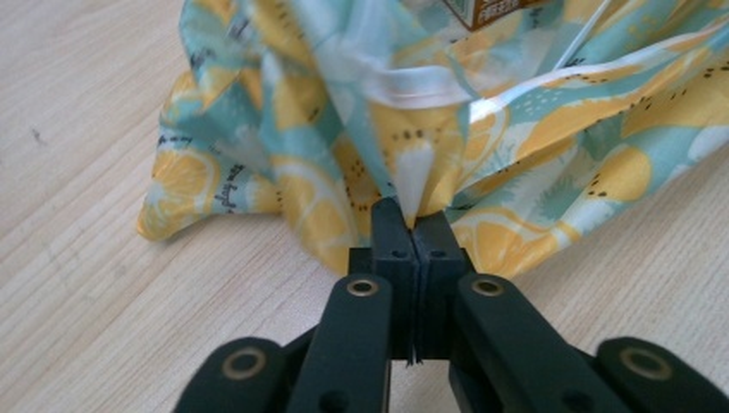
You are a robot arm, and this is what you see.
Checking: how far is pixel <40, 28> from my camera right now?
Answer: Close to 22.9 cm.
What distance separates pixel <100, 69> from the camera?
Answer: It's about 20.5 cm away.
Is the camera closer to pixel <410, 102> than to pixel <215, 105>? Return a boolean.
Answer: true
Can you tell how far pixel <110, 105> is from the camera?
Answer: It's 19.3 cm away.
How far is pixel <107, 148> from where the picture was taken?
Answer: 18.2 cm from the camera.
